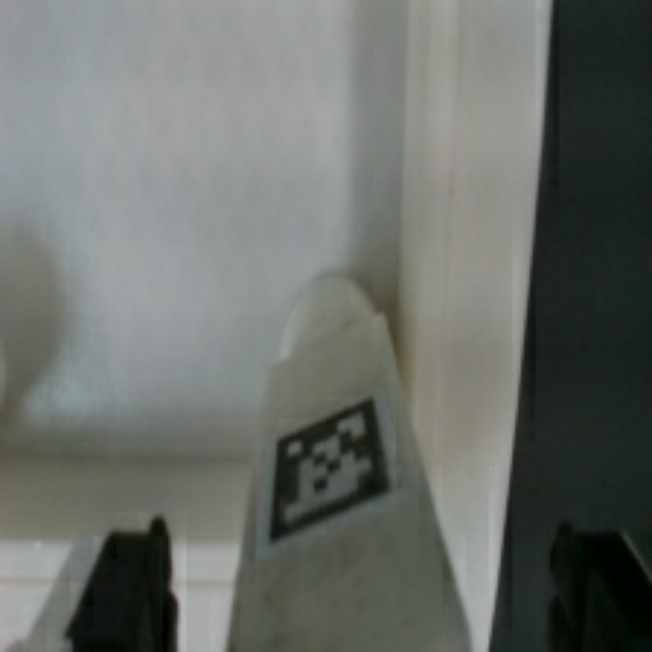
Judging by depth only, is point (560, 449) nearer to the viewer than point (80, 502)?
No

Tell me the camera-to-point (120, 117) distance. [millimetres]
124

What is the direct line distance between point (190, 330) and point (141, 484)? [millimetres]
29

